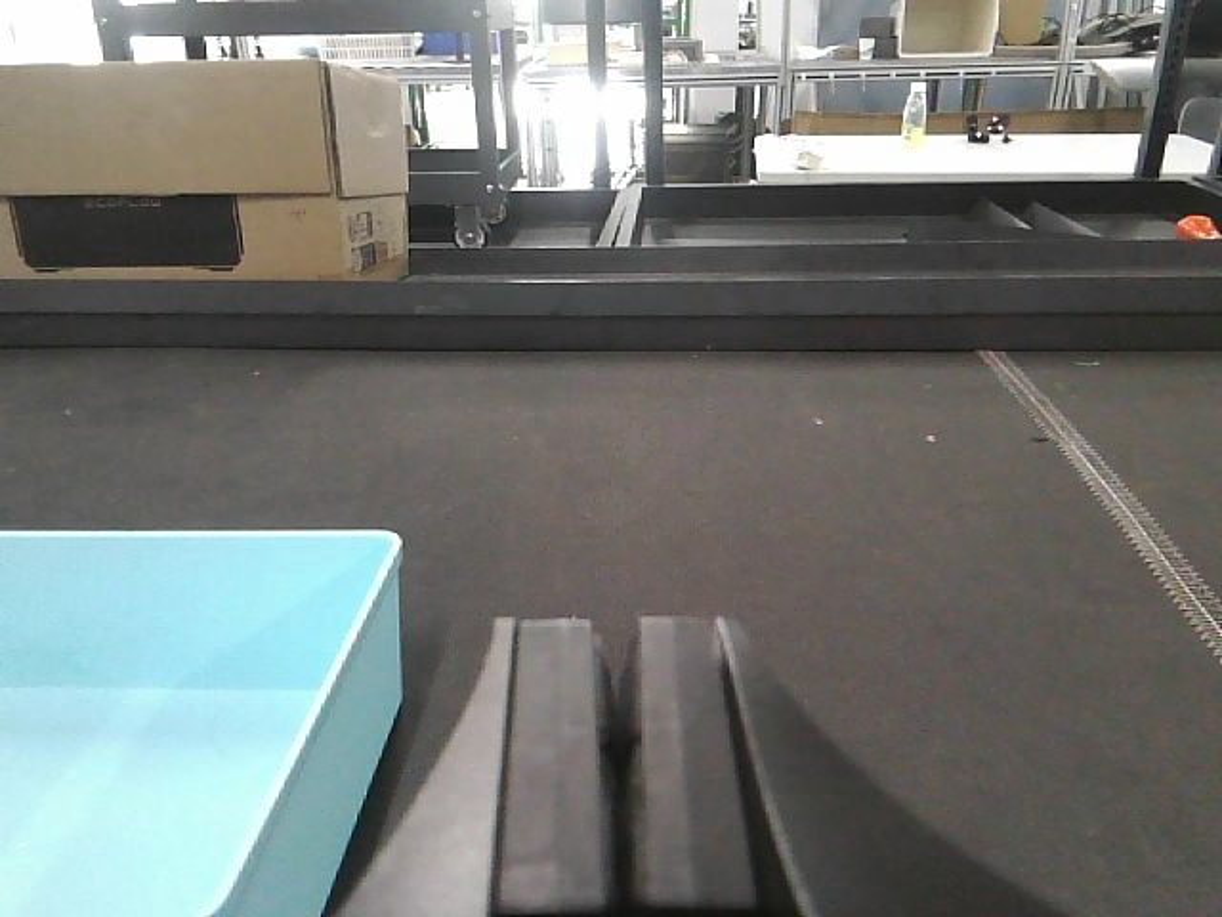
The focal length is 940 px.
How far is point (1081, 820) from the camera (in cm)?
43.6
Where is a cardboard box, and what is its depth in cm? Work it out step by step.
Location: (210, 170)
Edge pixels: (203, 62), (203, 276)
Apparent size = 276 - 62 = 214 px
True size ≈ 21.4 cm
Depth = focal length × true size / apparent size = 940 × 21.4 / 214 = 94.0 cm
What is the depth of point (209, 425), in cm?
85.3
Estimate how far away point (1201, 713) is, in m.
0.493
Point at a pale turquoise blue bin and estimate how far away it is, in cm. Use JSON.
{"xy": [201, 682], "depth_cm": 53.3}
